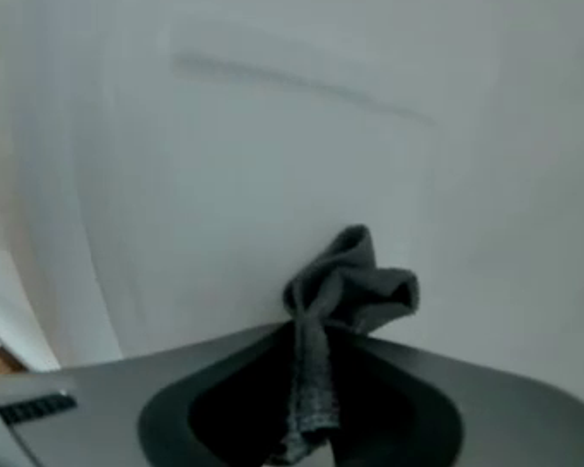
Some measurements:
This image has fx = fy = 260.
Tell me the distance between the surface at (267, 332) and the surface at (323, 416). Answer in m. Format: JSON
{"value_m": 0.037}
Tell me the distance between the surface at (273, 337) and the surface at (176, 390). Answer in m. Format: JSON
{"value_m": 0.044}
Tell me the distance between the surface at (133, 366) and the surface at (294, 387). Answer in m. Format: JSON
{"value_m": 0.055}
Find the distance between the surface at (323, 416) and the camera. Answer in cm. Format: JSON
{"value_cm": 8.0}
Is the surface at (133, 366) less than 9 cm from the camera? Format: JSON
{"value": true}
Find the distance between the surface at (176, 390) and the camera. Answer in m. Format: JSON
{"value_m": 0.059}
